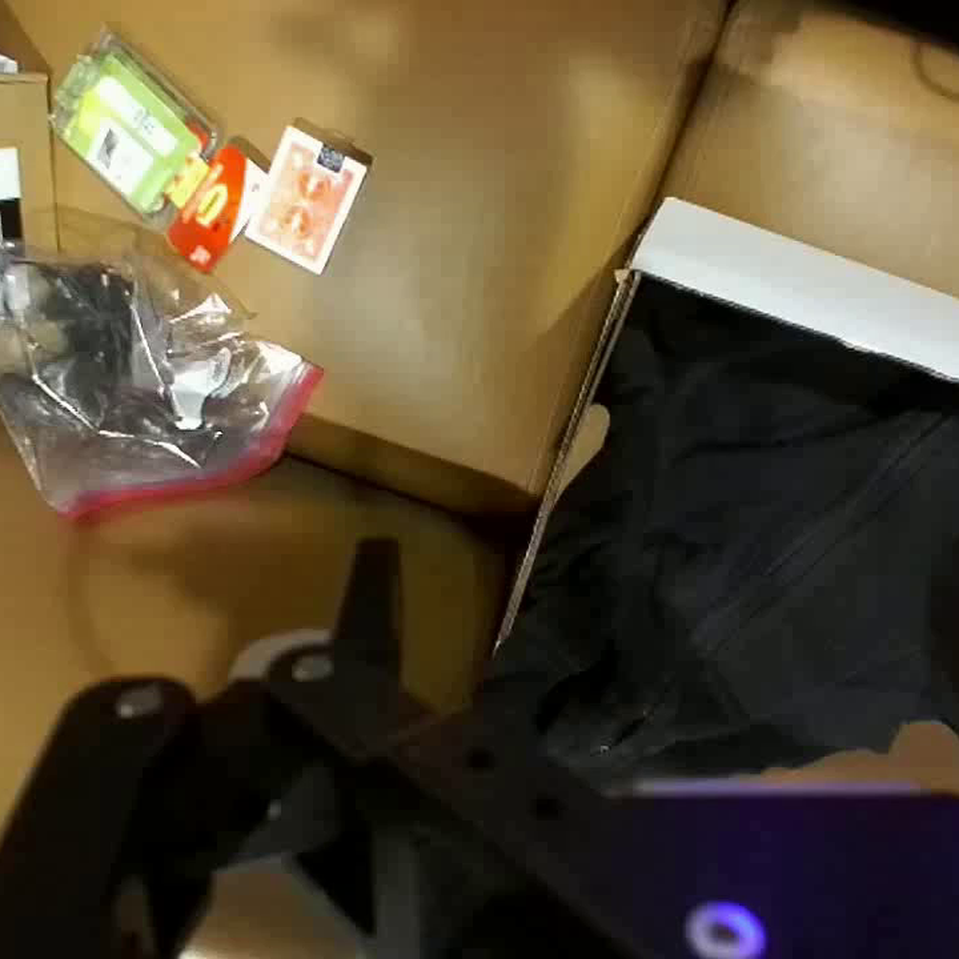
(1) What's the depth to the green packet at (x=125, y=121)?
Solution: 0.781 meters
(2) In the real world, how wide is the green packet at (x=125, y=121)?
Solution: 0.115 meters
